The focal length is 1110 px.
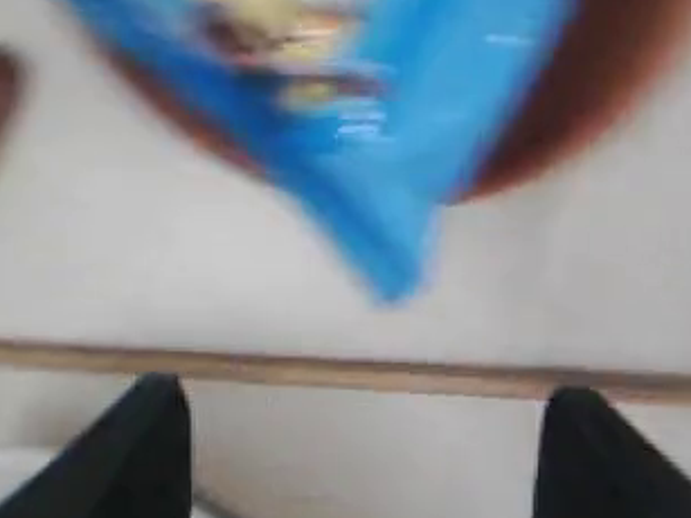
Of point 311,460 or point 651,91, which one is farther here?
point 311,460

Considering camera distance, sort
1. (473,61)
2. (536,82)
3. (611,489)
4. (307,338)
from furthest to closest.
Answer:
(307,338) > (536,82) > (473,61) > (611,489)

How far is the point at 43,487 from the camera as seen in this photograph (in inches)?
3.60

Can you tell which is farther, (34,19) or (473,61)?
(34,19)

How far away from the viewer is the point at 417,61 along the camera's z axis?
0.176 metres

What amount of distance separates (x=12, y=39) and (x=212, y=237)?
2.66 inches

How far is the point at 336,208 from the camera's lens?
0.186 m

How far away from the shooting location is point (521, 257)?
9.64 inches

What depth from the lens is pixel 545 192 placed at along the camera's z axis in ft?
0.788

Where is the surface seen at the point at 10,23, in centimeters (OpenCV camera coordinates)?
(-8.0, -5.6, 26.1)

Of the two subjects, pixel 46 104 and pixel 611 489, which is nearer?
pixel 611 489

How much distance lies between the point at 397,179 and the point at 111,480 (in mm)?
99

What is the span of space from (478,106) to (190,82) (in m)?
0.051

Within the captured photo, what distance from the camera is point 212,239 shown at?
261 millimetres

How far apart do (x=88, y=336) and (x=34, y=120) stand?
2.15 inches

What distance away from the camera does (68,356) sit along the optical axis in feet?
0.909

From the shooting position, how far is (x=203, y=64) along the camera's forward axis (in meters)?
0.188

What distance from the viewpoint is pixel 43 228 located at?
0.272m

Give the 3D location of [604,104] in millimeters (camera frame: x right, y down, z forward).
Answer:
(53, -31, 225)

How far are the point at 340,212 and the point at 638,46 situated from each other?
0.253 ft

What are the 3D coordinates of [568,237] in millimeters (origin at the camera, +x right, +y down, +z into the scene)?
(48, -5, 241)

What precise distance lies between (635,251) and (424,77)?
0.276ft

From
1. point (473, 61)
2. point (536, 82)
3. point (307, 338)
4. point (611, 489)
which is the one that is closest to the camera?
point (611, 489)
